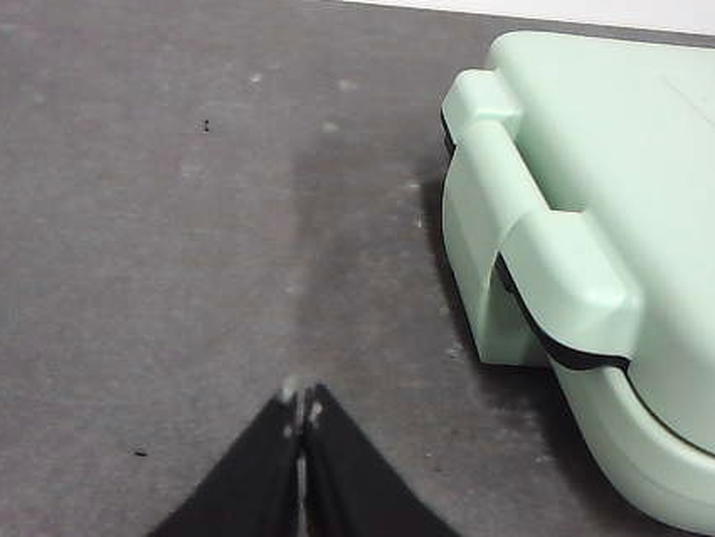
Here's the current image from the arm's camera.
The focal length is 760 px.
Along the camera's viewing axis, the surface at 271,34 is 59 cm out.
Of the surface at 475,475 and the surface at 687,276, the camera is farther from the surface at 475,475.
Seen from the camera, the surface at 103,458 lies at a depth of 25 cm.
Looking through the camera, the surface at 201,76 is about 51 cm away.
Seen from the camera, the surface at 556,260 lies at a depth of 24 cm.
